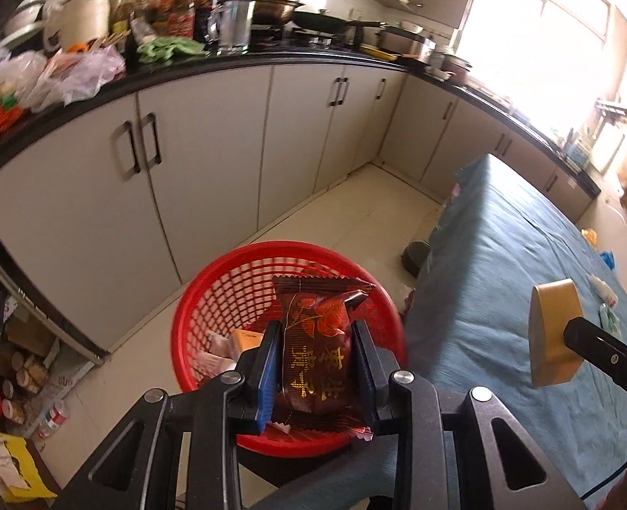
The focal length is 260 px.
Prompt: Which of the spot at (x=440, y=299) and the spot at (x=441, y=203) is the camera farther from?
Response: spot at (x=441, y=203)

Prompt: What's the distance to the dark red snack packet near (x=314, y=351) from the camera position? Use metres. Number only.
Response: 0.098

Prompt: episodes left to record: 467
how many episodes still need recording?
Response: 467 episodes

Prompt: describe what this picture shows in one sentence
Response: A black gripper holds a dark red wrapped packet over a red plastic basket in a kitchen with pale cabinets, a cluttered dark countertop and a blue-covered surface on the right.

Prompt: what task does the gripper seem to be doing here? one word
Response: Tidying

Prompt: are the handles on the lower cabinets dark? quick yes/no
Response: Yes, they're dark.

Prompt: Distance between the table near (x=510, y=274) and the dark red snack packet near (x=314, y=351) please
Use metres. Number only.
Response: 0.239

